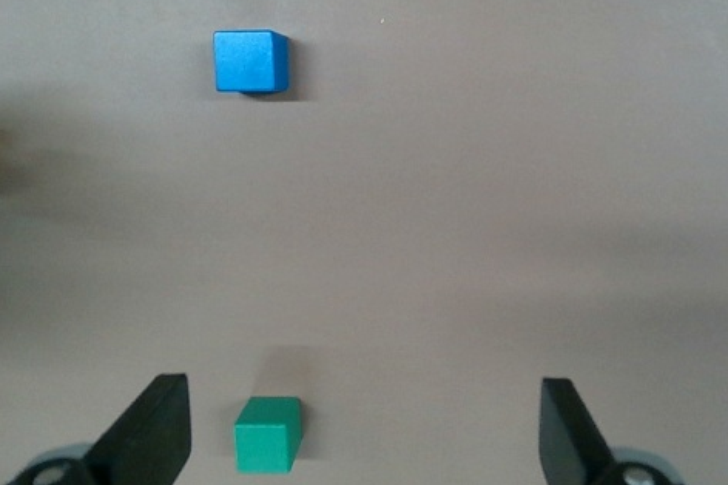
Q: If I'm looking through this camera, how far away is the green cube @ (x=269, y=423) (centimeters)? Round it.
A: ~54 cm.
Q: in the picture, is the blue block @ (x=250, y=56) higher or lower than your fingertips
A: Higher.
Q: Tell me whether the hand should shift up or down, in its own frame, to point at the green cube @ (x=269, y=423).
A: Down.
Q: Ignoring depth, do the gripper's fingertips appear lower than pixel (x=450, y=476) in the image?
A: No.
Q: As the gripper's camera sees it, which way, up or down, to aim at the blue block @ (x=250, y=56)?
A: Up.
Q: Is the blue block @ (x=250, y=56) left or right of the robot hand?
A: Left.
